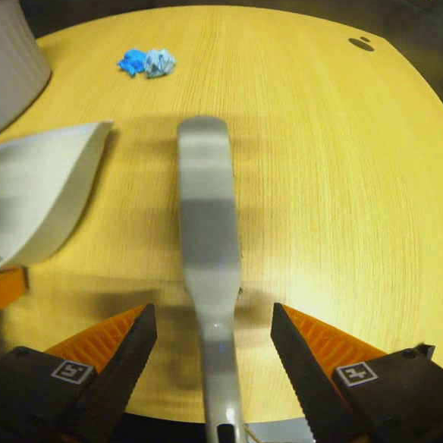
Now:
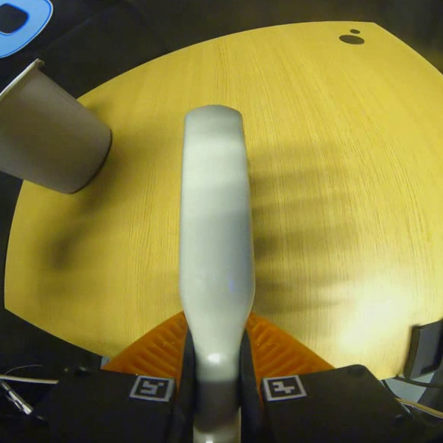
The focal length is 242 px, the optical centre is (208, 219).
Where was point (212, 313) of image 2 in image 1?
moved
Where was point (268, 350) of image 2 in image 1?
on the gripper
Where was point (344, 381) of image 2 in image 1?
on the gripper
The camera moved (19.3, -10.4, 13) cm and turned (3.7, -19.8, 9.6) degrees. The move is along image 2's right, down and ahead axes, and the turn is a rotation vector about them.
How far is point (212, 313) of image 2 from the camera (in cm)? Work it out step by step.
In image 1: it moved, so can't triangulate
Depth ≈ 9.6 cm
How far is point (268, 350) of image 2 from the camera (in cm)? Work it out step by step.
In image 1: it moves with the camera, so can't triangulate
Depth ≈ 9.2 cm
